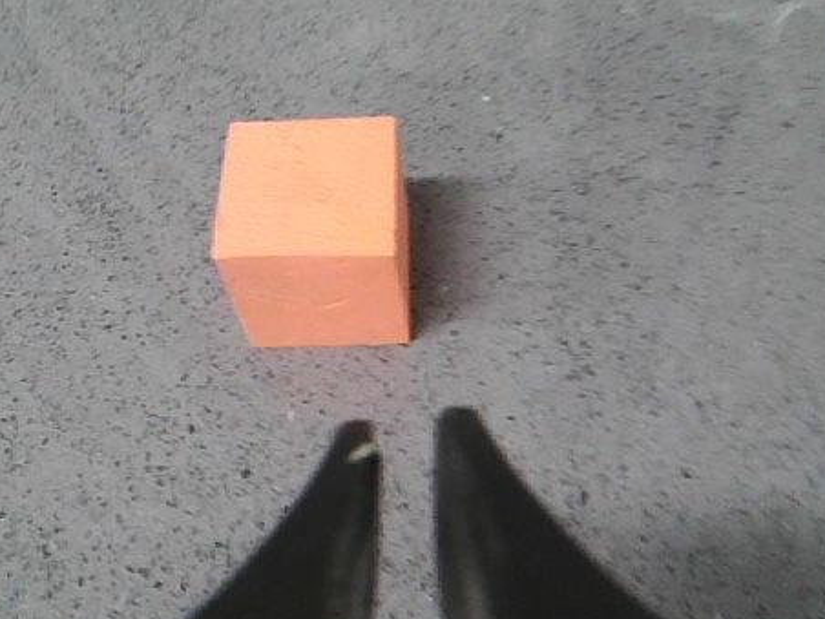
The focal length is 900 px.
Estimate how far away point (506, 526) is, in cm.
10.1
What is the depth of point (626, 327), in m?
0.336
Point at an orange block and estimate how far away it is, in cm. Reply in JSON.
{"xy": [309, 249], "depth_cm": 28.9}
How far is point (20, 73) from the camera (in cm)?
43.3
